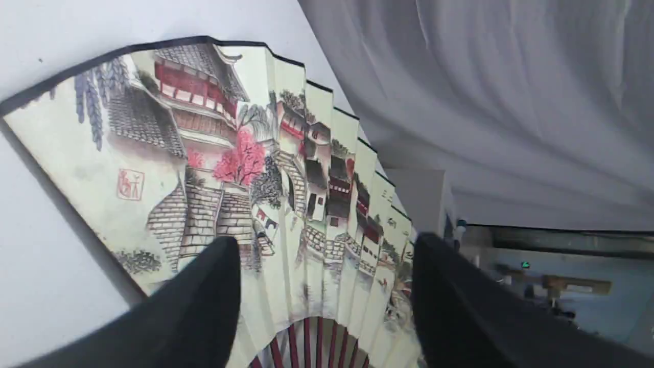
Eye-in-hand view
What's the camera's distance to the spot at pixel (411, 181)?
171.3 centimeters
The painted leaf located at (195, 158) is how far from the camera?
26.1 centimeters
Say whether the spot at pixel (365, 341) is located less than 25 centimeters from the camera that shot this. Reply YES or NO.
NO
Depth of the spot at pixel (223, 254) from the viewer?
10.2 centimeters
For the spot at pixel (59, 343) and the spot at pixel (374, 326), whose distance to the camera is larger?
the spot at pixel (374, 326)
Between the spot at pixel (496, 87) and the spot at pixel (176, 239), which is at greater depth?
the spot at pixel (496, 87)
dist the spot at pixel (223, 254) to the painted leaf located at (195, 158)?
16.8 centimeters
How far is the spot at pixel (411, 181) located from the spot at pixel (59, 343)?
158.5 centimeters
